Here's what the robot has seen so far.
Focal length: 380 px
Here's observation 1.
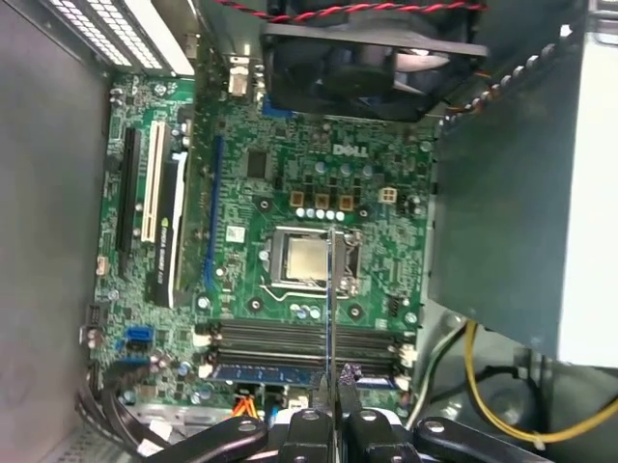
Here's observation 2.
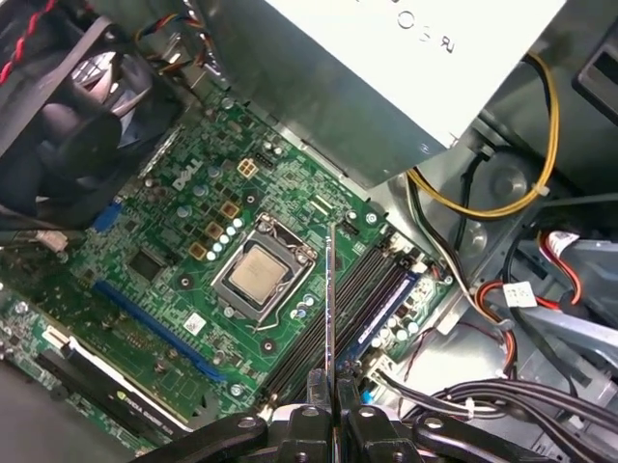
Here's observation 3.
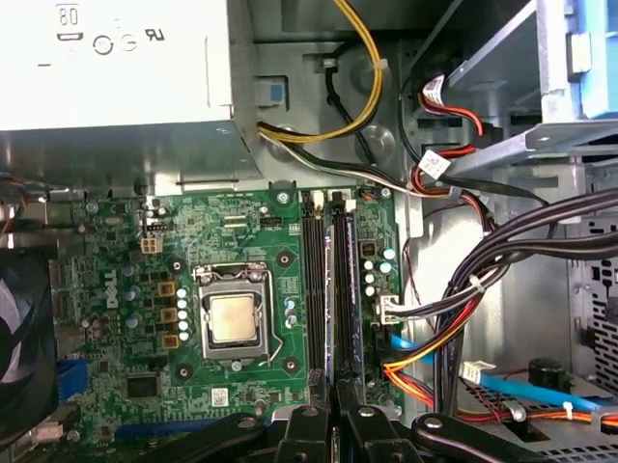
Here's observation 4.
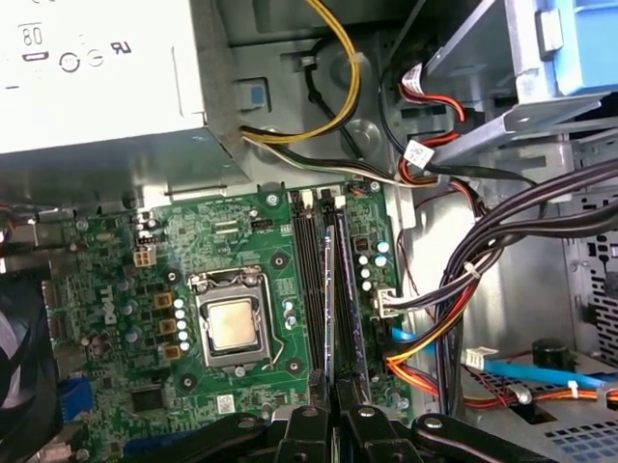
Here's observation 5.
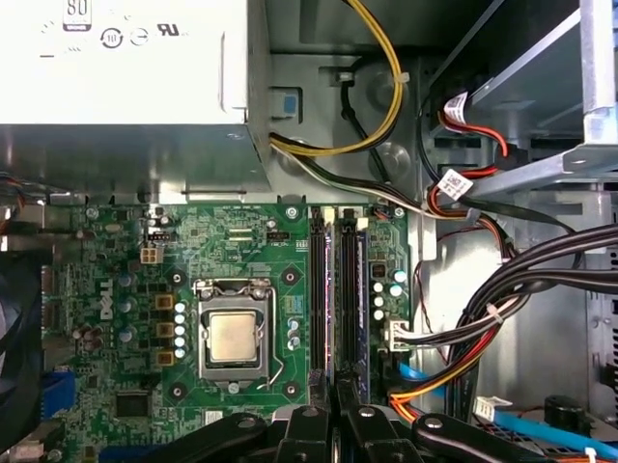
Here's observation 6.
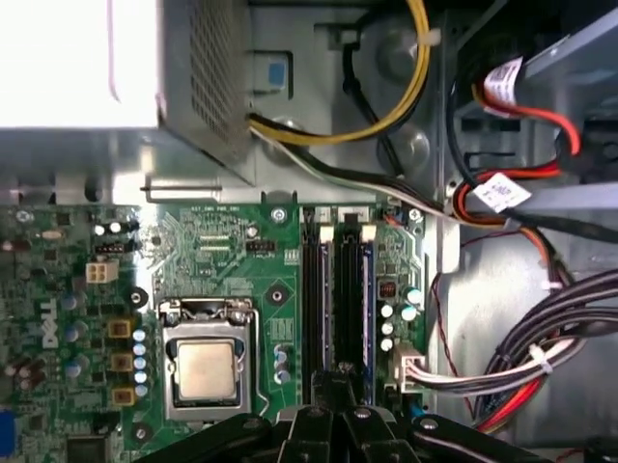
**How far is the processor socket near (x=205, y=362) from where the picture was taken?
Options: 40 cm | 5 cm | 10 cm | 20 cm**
20 cm

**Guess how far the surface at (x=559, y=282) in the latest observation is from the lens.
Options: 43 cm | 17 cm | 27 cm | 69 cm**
17 cm

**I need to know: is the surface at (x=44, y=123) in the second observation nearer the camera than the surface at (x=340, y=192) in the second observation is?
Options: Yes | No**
Yes

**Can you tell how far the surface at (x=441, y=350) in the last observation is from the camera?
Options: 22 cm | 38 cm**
22 cm

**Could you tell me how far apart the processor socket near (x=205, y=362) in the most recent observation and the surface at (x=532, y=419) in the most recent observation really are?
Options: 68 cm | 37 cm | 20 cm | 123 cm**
20 cm

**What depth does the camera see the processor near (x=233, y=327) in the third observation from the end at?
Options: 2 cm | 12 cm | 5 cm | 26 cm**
26 cm

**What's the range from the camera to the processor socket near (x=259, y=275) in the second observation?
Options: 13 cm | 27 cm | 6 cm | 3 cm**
27 cm

